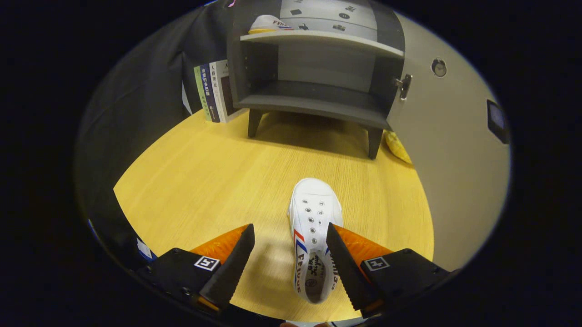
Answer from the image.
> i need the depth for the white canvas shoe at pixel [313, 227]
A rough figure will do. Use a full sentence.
The distance from the camera to the white canvas shoe at pixel [313, 227] is 7 inches.
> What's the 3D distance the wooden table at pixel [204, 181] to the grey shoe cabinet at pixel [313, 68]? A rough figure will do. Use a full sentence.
In the real scene, the wooden table at pixel [204, 181] and the grey shoe cabinet at pixel [313, 68] are separated by 21 inches, point to point.
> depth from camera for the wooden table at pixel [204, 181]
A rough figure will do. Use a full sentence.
Looking through the camera, the wooden table at pixel [204, 181] is about 11 inches away.
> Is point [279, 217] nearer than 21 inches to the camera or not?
yes
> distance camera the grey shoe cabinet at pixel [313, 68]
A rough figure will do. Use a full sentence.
Seen from the camera, the grey shoe cabinet at pixel [313, 68] lies at a depth of 16 inches.
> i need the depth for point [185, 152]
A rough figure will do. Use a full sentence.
From where the picture was taken, point [185, 152] is about 13 inches away.
